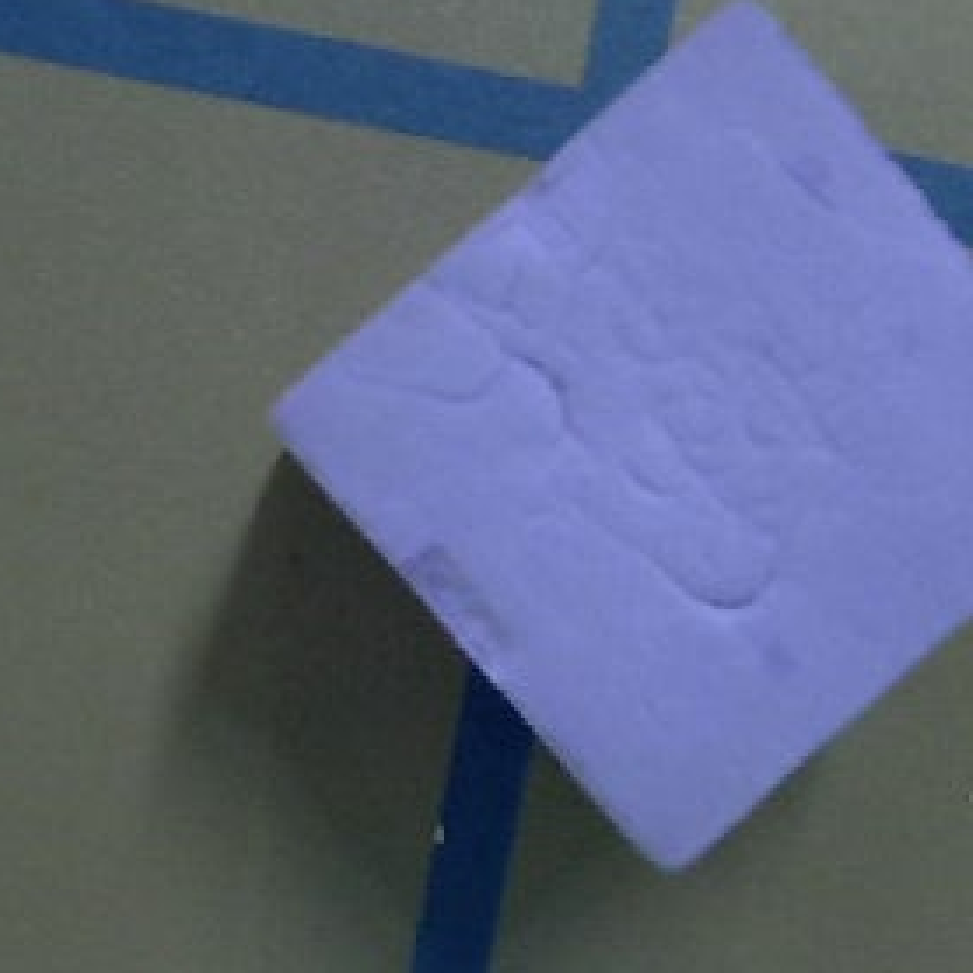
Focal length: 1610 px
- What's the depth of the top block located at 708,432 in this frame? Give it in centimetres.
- ~15.1 centimetres
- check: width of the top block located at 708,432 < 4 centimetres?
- nope
